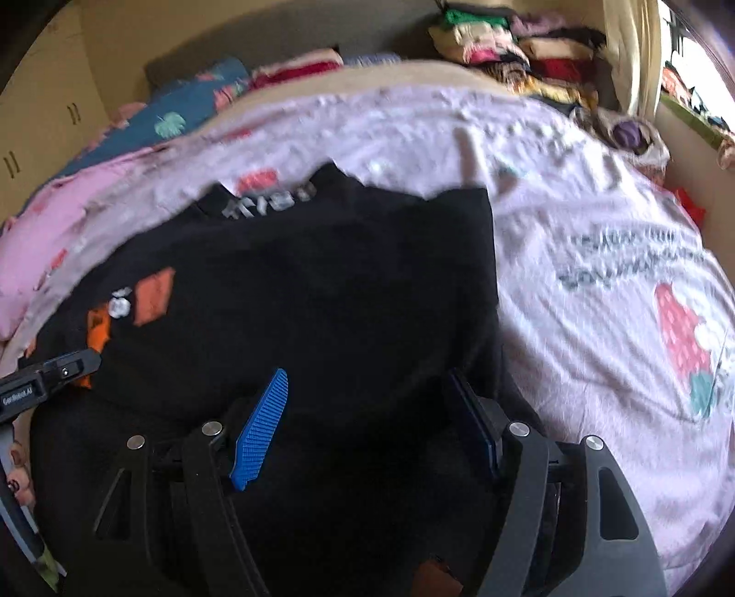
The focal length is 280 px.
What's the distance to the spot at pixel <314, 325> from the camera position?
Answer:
15.5 centimetres.
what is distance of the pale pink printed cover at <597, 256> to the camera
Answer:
16.2 centimetres.
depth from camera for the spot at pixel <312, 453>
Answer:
11.2 centimetres.
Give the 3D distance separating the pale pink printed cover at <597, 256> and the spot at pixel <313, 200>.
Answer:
23.8 centimetres.
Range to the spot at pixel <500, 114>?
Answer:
36.7 centimetres.
